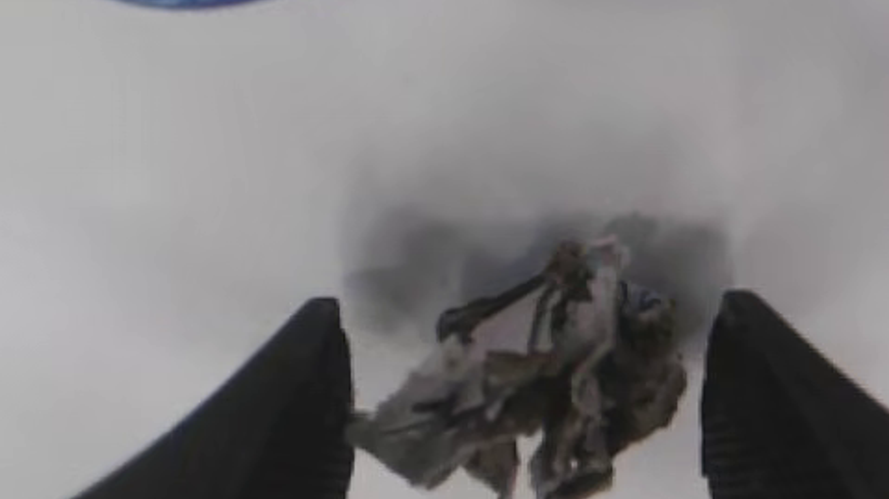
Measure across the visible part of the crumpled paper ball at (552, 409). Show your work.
Physical span ≈ 3.0 cm
Edges: (449, 309), (613, 468)
Span in the image = √((613 - 449)² + (468 - 309)²) = 228 px
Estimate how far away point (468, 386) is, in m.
0.107
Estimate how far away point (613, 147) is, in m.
0.113
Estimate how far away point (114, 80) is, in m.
0.112
